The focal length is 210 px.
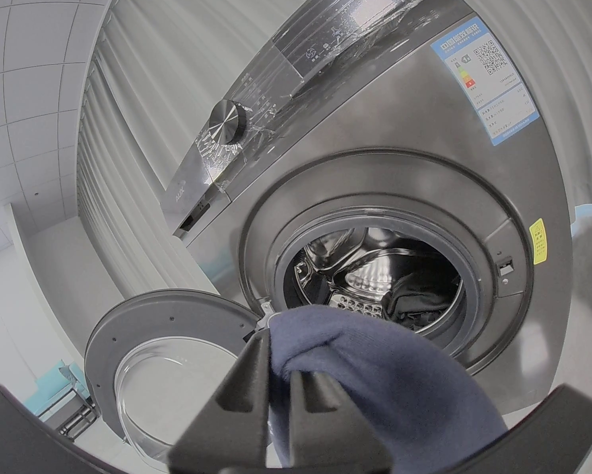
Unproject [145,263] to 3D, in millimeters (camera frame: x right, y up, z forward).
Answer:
(-1487, -284, 1730)

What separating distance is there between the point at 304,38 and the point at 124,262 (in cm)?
295.8

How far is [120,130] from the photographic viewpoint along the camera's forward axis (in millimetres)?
1096

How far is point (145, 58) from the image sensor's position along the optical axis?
76.3 cm

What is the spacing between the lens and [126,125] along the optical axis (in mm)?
1063

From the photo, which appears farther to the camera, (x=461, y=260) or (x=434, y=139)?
(x=461, y=260)

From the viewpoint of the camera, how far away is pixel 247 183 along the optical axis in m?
0.272

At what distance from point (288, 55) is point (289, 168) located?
0.427ft

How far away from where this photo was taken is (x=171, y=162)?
39.60 inches

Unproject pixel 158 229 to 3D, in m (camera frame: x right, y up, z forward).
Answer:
(-1.033, 0.046, 1.348)

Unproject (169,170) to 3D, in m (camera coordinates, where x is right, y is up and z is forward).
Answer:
(-0.740, 0.387, 1.036)

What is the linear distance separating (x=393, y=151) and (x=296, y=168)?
10.9 cm

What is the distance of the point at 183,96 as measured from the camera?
2.622 ft

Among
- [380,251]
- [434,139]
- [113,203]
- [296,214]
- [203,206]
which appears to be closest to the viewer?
[434,139]

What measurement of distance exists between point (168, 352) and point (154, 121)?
1254mm

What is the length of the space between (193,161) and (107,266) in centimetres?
394.5

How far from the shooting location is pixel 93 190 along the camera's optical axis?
1781mm

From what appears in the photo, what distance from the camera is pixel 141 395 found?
25.8cm

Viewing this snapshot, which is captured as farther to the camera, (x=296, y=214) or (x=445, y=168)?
(x=296, y=214)

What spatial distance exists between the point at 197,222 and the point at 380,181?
31.4cm

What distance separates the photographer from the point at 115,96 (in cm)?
98.3

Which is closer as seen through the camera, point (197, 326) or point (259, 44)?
point (197, 326)

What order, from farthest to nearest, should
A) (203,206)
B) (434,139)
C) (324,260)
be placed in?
1. (324,260)
2. (203,206)
3. (434,139)
